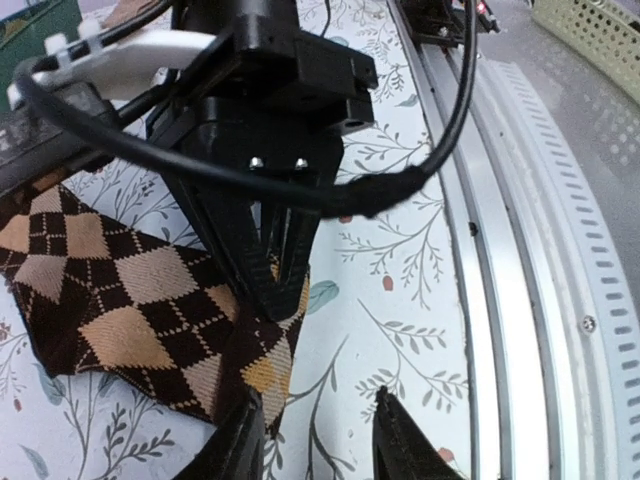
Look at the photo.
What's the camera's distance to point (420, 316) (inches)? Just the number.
6.1
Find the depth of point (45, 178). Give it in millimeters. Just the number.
80
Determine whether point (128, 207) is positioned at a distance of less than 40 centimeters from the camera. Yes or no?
Yes.
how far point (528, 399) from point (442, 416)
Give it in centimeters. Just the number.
4.6
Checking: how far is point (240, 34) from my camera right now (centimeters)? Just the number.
8.4
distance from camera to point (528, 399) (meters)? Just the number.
0.130
